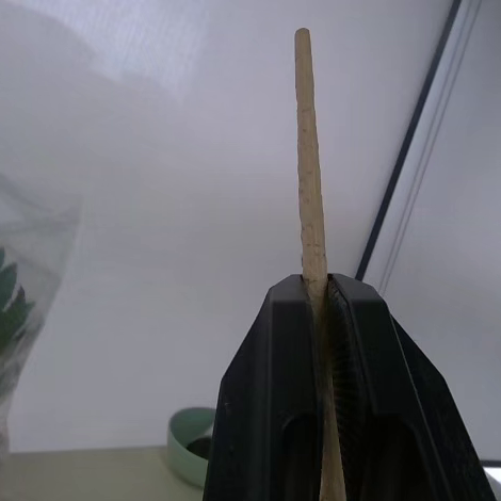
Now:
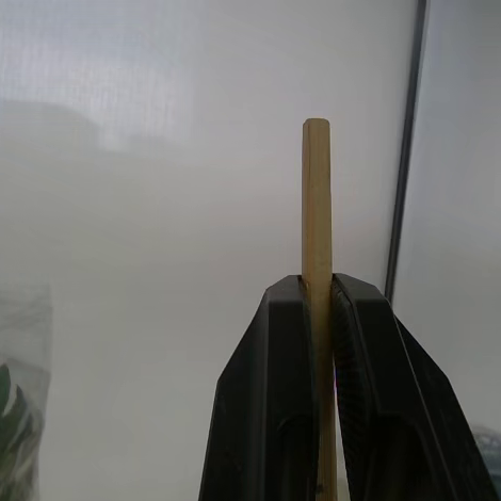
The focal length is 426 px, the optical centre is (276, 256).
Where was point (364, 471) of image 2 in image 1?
on the gripper
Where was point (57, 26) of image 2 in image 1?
out of view
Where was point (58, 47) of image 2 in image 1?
out of view
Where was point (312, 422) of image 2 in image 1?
on the gripper
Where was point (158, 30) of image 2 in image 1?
out of view
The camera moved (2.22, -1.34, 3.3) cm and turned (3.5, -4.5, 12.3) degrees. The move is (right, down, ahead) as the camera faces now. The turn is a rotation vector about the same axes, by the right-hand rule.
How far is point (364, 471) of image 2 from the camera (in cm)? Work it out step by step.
Same point in image 1: it moves with the camera, so can't triangulate
Depth ≈ 6.5 cm
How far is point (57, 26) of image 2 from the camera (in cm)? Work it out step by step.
Same point in image 1: out of view, so can't triangulate
Depth ≈ 38.9 cm
